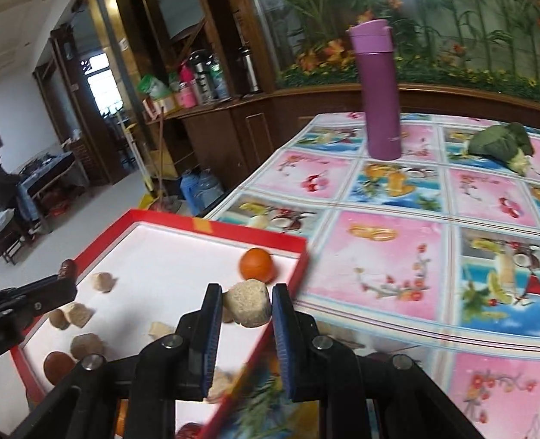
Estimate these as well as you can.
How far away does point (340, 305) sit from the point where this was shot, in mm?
211 mm

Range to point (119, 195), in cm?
284.4 cm

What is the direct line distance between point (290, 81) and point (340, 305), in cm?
141.0 cm

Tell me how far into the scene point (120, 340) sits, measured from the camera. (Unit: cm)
20.0 cm

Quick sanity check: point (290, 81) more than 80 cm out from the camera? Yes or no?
yes

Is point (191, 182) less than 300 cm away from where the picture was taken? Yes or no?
yes

